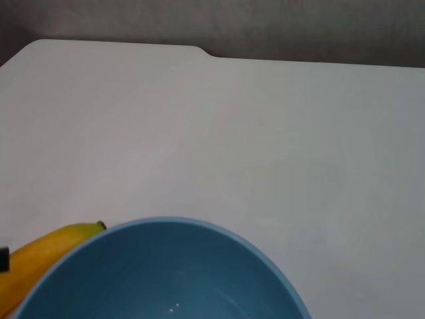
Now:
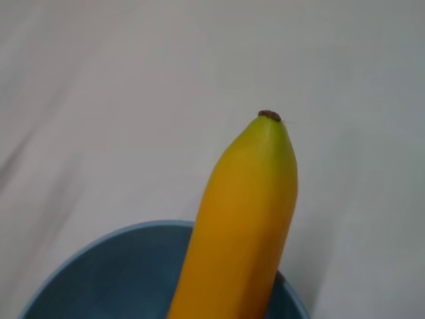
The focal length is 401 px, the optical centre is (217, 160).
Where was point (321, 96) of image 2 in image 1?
[300, 190]
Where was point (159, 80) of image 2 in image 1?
[168, 170]
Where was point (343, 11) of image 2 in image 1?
[321, 124]
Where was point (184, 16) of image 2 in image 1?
[193, 121]
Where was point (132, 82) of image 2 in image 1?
[145, 171]
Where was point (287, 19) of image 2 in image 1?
[275, 128]
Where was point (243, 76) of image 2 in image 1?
[237, 170]
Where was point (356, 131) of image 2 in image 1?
[328, 221]
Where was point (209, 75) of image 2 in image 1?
[210, 168]
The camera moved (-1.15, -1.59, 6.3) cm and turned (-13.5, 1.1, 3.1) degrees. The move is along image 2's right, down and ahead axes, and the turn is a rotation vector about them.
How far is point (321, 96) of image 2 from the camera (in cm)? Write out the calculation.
Same point in image 1: (300, 190)
Lens distortion: small
Without the rotation = (300, 190) rotated by (13.5, -1.1, -3.1) degrees = (292, 91)
Parallax in x = 292 - 321 = -29 px
Pixels from centre = 292 - 217 = 75 px
Depth = (focal length * move right - pixels from centre * move ahead) / parallax = (401 * (-1.15) - 75 * 6.3) / (-29) = (-461.15 - 472.5) / (-29) = -933.65 / (-29) = 32.2 cm
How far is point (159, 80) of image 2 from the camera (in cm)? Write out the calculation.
Same point in image 1: (168, 170)
Lens distortion: small
Without the rotation = (168, 170) rotated by (13.5, -1.1, -3.1) degrees = (157, 77)
Parallax in y = 77 - 80 = -3 px, too small to triangulate
Depth by eye ≈ 38.8 cm
